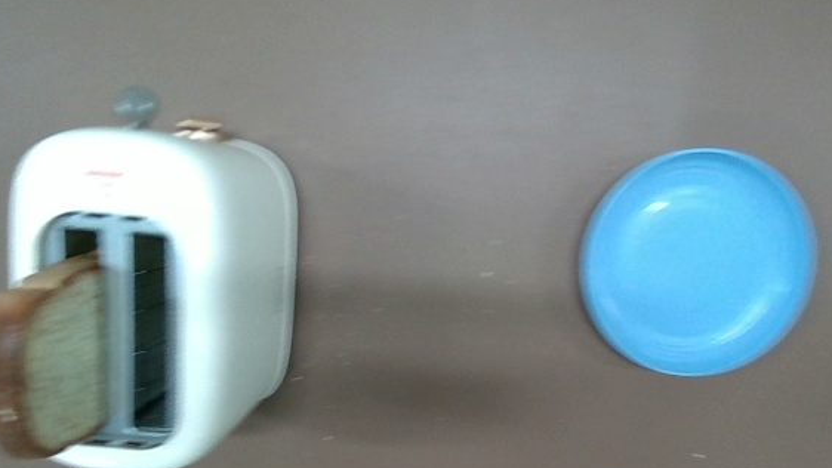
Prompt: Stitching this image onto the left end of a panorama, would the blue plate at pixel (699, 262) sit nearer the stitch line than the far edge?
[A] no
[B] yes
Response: B

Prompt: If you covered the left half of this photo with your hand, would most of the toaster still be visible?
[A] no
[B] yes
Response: A

